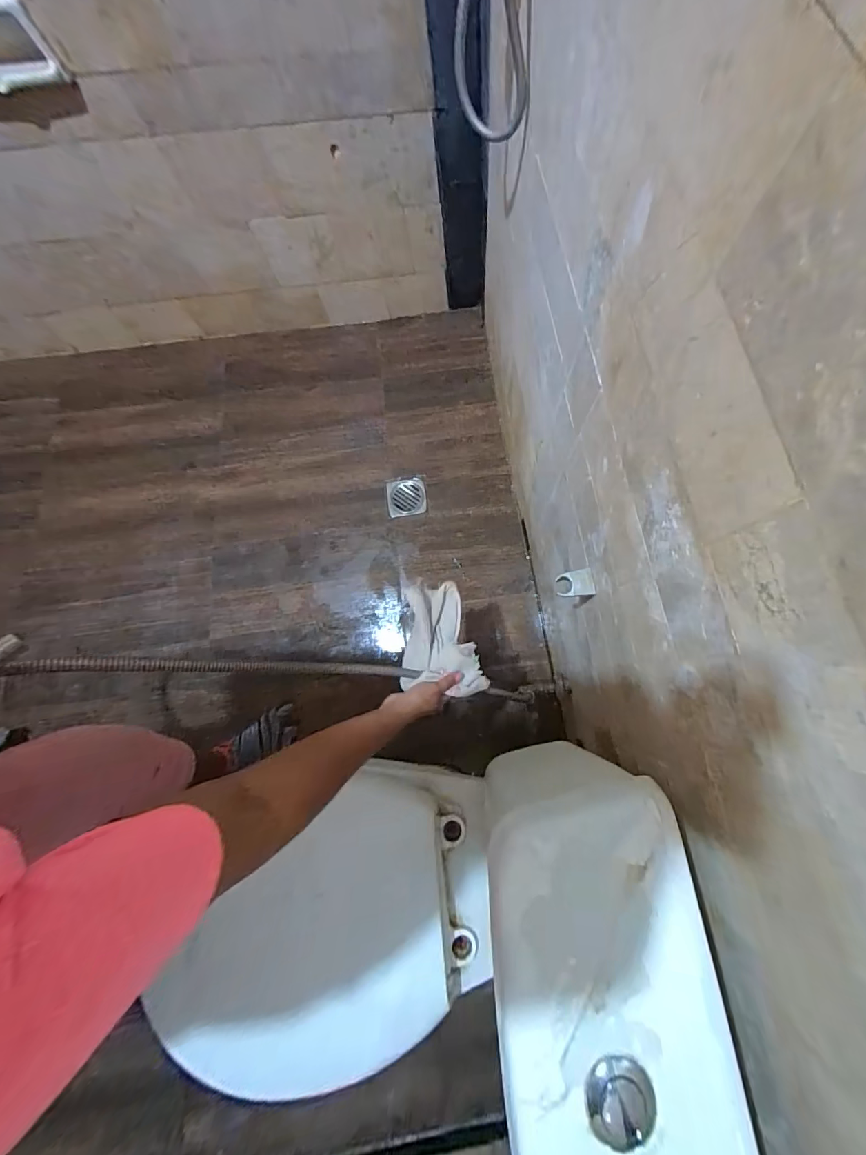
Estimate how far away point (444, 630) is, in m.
0.725
